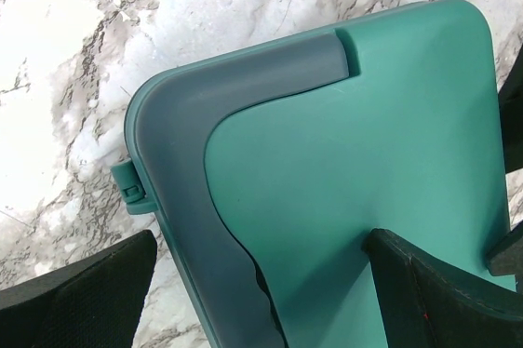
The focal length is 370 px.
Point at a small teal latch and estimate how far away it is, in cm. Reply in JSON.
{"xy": [139, 204], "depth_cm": 11.9}
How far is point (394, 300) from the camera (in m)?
0.119
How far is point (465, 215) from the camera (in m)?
0.165
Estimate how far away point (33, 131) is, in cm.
22.9
